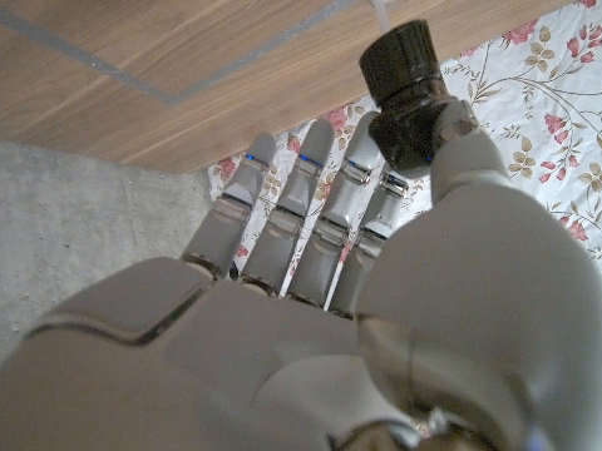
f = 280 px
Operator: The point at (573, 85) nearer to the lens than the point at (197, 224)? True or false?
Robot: true
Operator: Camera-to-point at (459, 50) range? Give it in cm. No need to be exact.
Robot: 51 centimeters
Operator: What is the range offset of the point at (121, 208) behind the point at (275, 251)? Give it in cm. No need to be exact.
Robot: 47 centimeters
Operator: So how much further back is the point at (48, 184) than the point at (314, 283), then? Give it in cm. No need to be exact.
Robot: 37 centimeters
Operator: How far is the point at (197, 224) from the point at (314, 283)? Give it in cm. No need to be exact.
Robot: 71 centimeters
